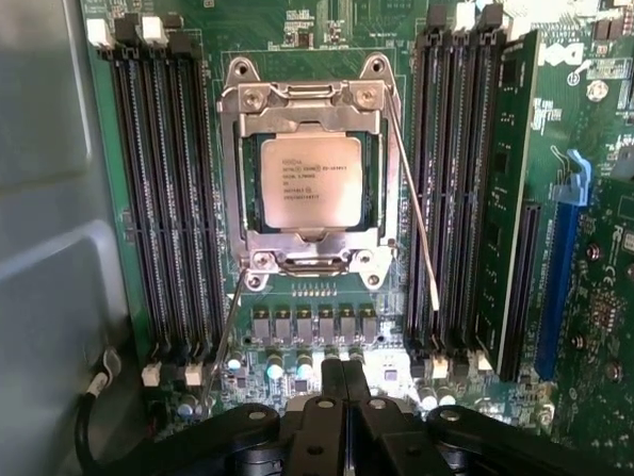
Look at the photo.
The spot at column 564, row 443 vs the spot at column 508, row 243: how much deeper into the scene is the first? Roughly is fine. 31 millimeters
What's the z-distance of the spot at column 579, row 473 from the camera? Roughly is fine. 75 millimeters
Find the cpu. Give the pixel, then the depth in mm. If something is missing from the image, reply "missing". column 311, row 181, 180 millimeters
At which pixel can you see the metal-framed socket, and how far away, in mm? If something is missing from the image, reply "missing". column 249, row 164, 183 millimeters
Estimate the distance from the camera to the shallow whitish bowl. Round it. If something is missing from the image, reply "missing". missing
